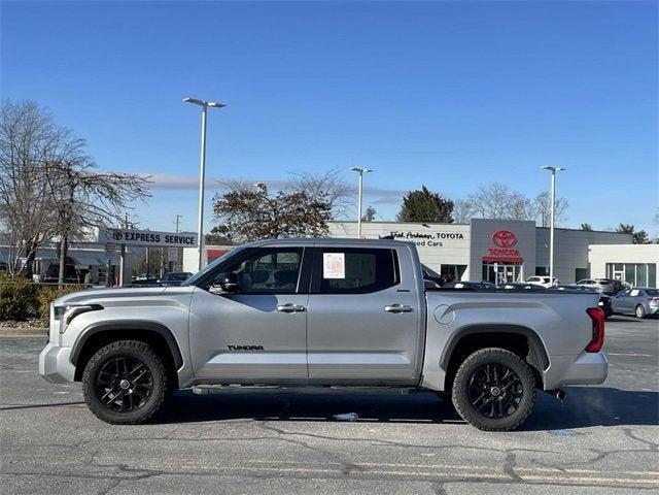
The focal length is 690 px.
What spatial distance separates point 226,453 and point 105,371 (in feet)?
5.48

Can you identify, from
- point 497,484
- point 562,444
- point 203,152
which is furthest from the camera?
point 203,152

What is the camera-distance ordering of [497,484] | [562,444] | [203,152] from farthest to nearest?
[203,152] → [562,444] → [497,484]

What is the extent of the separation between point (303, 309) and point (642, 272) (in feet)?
183

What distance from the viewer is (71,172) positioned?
75.8ft

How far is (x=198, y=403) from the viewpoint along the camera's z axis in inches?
331

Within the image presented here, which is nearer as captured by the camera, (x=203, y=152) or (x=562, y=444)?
(x=562, y=444)

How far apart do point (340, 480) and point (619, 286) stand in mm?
45577

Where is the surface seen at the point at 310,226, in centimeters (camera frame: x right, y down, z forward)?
(-95, -106, 3472)

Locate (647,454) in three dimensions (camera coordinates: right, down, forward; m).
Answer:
(2.97, 1.93, 6.48)

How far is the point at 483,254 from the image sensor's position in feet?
183

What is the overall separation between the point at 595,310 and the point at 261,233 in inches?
1094

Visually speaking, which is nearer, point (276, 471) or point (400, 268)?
point (276, 471)

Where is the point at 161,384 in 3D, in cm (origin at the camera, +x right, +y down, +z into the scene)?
(-170, 137, 698)

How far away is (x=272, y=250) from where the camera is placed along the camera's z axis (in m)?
7.29

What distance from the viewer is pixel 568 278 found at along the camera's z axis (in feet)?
196

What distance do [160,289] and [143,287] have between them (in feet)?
1.01

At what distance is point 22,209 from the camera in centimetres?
2261

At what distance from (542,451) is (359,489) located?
2.13 meters

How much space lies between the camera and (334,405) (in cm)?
839

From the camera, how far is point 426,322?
23.1ft

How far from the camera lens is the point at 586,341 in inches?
281

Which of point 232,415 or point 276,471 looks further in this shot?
point 232,415
